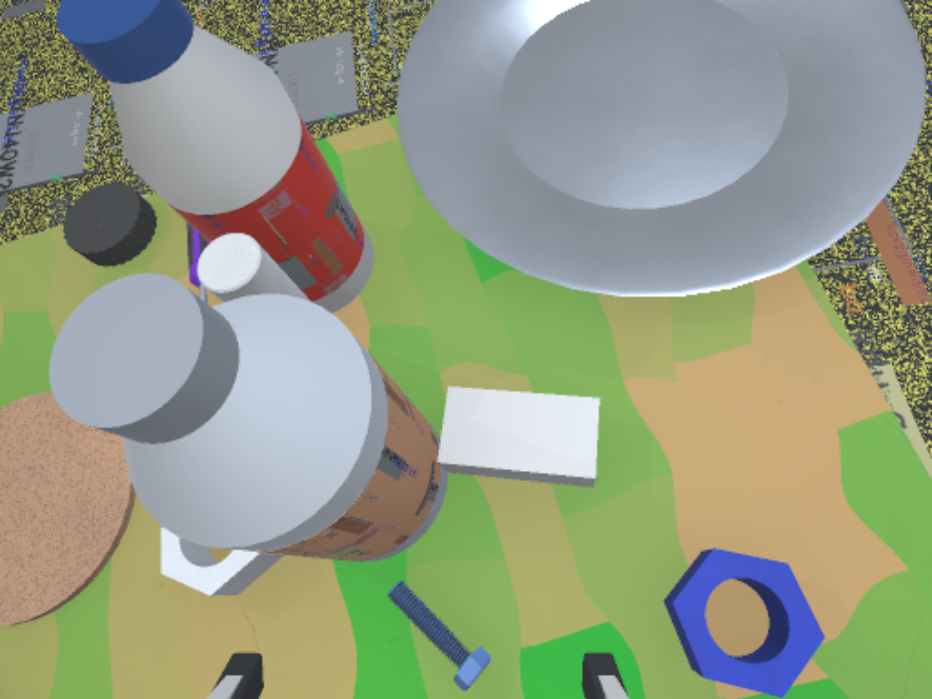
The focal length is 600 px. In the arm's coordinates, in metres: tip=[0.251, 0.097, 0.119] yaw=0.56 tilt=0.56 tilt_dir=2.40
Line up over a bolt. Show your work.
Bolt: at (441, 636)
Where the gripper would land: (449, 654)
Error right in the picture: about -0.003 m
Error up in the picture: about 0.005 m
Picture right, in the arm's axes = (cos(yaw), sin(yaw)) = (cos(0.56), sin(0.56)) = (0.847, 0.531)
Picture up, in the arm's axes = (-sin(yaw), cos(yaw)) = (-0.531, 0.847)
Move = error right * picture right + error up * picture up = -0.003 * (0.847, 0.531) + 0.005 * (-0.531, 0.847) = (-0.005, 0.003) m
New position = tip + move = (0.251, 0.097) + (-0.005, 0.003) = (0.246, 0.100) m
Length of the move = sqrt((-0.005)^2 + 0.003^2) = 0.006 m
Lined up to begin with (within 0.02 m)? 0.006 < 0.02, so yes
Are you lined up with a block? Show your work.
Block: at (519, 435)
Where the gripper would land: (449, 654)
Error right in the picture: about 0.028 m
Error up in the picture: about 0.072 m
Picture right, in the arm's axes = (cos(yaw), sin(yaw)) = (cos(0.56), sin(0.56)) = (0.847, 0.531)
Picture up, in the arm's axes = (-sin(yaw), cos(yaw)) = (-0.531, 0.847)
Move = error right * picture right + error up * picture up = 0.028 * (0.847, 0.531) + 0.072 * (-0.531, 0.847) = (-0.015, 0.076) m
New position = tip + move = (0.251, 0.097) + (-0.015, 0.076) = (0.236, 0.173) m
Length of the move = sqrt((-0.015)^2 + 0.076^2) = 0.077 m
Lined up (within 0.02 m)? 0.077 >= 0.02, so no
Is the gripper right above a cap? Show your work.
Cap: at (110, 224)
Where the gripper would land: (449, 654)
Error right in the picture: about -0.170 m
Error up in the picture: about 0.186 m
Picture right, in the arm's axes = (cos(yaw), sin(yaw)) = (cos(0.56), sin(0.56)) = (0.847, 0.531)
Picture up, in the arm's axes = (-sin(yaw), cos(yaw)) = (-0.531, 0.847)
Move = error right * picture right + error up * picture up = -0.170 * (0.847, 0.531) + 0.186 * (-0.531, 0.847) = (-0.243, 0.067) m
New position = tip + move = (0.251, 0.097) + (-0.243, 0.067) = (0.008, 0.164) m
Length of the move = sqrt((-0.243)^2 + 0.067^2) = 0.252 m
Lined up (within 0.02 m)? 0.252 >= 0.02, so no
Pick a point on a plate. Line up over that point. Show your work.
Plate: at (659, 131)
Where the gripper would land: (449, 654)
Error right in the picture: about 0.095 m
Error up in the picture: about 0.215 m
Picture right, in the arm's axes = (cos(yaw), sin(yaw)) = (cos(0.56), sin(0.56)) = (0.847, 0.531)
Picture up, in the arm's axes = (-sin(yaw), cos(yaw)) = (-0.531, 0.847)
Move = error right * picture right + error up * picture up = 0.095 * (0.847, 0.531) + 0.215 * (-0.531, 0.847) = (-0.034, 0.233) m
New position = tip + move = (0.251, 0.097) + (-0.034, 0.233) = (0.217, 0.330) m
Length of the move = sqrt((-0.034)^2 + 0.233^2) = 0.235 m
Lined up to begin with (within 0.02 m)? 0.235 >= 0.02, so no
